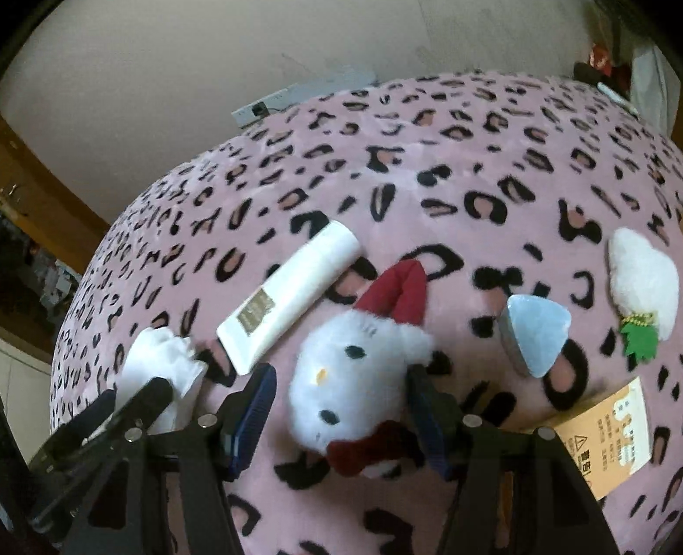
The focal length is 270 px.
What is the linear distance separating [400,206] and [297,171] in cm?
12.3

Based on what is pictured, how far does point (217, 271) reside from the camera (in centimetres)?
21.1

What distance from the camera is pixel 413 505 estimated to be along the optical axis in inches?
3.70

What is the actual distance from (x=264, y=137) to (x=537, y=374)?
0.411 m

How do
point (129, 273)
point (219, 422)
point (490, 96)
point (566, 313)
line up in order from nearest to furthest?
point (219, 422) → point (566, 313) → point (490, 96) → point (129, 273)

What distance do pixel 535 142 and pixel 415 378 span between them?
0.837ft

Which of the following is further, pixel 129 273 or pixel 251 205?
pixel 129 273

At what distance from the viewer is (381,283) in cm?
13.7

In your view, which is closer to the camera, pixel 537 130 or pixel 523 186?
pixel 523 186

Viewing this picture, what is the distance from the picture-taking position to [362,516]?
97mm

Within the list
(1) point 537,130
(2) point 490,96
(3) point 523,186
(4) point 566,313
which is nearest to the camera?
(4) point 566,313

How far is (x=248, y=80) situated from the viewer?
777 mm

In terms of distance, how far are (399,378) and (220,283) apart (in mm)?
160

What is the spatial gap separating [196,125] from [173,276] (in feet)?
3.385

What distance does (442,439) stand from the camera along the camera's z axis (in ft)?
0.217

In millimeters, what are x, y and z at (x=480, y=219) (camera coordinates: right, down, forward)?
(93, -40, 162)

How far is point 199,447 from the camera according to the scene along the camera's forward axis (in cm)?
5.9

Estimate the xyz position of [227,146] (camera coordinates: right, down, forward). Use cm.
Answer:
(-19.2, -22.6, 38.9)

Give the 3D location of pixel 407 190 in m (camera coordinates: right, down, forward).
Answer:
(0.050, -0.068, 0.196)

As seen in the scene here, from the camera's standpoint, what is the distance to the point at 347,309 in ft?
0.505

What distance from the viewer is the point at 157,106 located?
759mm

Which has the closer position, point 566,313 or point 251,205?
point 566,313

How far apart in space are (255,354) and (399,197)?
0.147 meters
